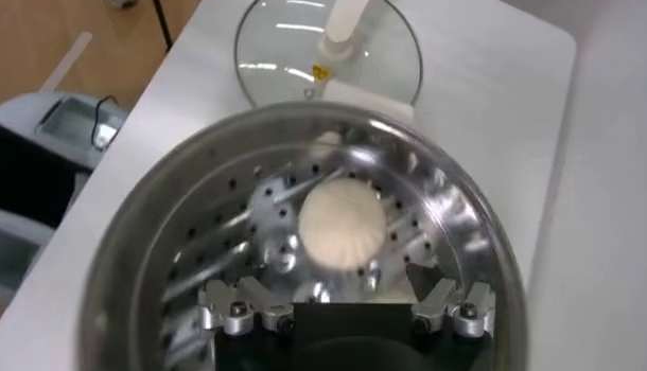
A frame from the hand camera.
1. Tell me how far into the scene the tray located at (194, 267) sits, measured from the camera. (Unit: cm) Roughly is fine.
29 centimeters.
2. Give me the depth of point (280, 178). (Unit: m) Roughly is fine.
0.32 meters.
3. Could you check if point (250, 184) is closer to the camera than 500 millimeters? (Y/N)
Y.
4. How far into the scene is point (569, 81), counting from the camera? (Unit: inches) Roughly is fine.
23 inches.
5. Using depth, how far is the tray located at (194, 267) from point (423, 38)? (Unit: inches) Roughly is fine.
20 inches.
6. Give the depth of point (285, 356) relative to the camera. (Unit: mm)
129 millimeters.
